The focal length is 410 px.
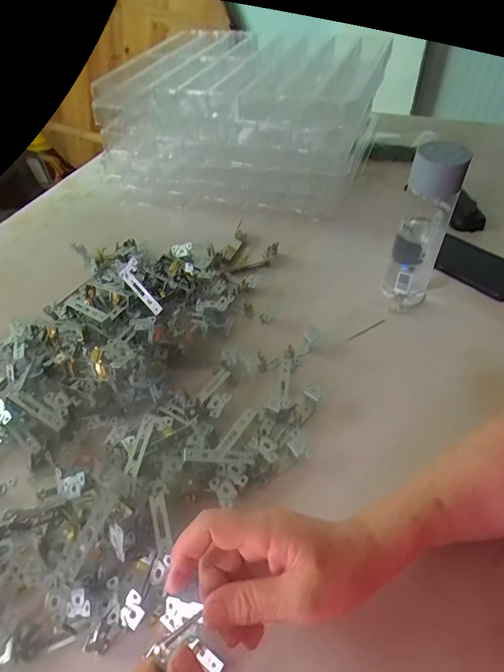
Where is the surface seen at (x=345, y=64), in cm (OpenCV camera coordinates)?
(18.0, -52.4, 78.2)

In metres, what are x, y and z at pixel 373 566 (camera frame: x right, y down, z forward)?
(0.082, 0.157, 0.276)

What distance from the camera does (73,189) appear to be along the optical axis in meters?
0.83

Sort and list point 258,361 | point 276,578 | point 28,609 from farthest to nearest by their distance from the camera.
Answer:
point 258,361
point 28,609
point 276,578

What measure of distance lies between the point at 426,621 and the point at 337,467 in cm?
14.3

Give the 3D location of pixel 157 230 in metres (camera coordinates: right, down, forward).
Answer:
(-0.163, -0.183, 0.700)

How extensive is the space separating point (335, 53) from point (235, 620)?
0.90m

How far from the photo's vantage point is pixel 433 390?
0.48 meters

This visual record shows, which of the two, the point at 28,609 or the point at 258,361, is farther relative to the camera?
the point at 258,361

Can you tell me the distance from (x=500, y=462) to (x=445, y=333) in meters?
0.23

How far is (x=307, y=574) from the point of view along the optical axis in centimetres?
25.8

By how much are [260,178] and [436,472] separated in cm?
51.5

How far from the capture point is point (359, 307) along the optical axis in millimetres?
557

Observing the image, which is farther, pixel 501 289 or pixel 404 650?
pixel 501 289

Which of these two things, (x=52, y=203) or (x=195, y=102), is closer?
(x=195, y=102)

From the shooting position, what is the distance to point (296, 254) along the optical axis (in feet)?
2.39

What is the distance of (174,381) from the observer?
0.49 m

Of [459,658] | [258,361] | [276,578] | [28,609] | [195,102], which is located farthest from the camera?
[195,102]

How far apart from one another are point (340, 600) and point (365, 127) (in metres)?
0.78

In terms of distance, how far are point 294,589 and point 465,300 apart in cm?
45.8

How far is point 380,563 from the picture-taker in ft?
0.91

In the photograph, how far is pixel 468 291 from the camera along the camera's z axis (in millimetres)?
567

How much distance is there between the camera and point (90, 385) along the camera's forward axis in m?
0.44
